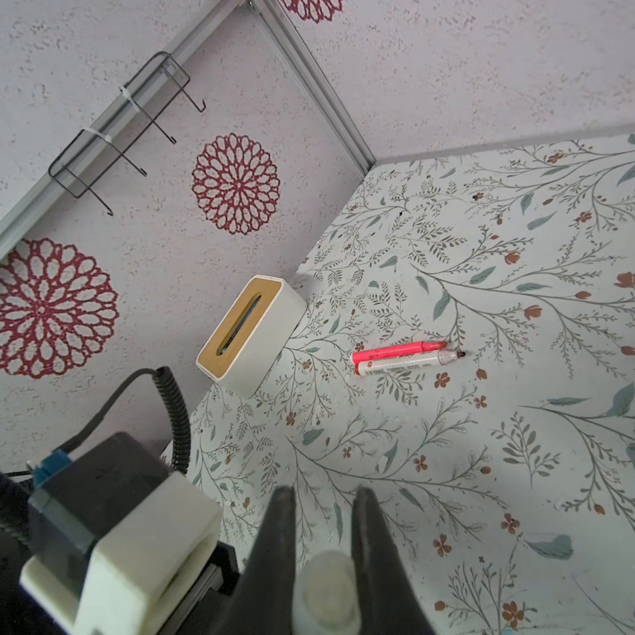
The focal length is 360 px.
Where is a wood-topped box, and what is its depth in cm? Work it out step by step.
Pixel: (253, 329)
Edges: (220, 384), (286, 282)
Size in pixels = sqrt((286 - 220)**2 + (384 - 282)**2) = 121 px
Physical size ~ 17.4 cm
Depth = focal length * physical size / size in pixels = 360 * 17.4 / 121 = 51.8 cm
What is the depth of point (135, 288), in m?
0.628
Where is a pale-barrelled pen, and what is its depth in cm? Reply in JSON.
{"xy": [404, 365], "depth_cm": 39.1}
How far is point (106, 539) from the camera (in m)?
0.094
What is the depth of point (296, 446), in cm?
44.0
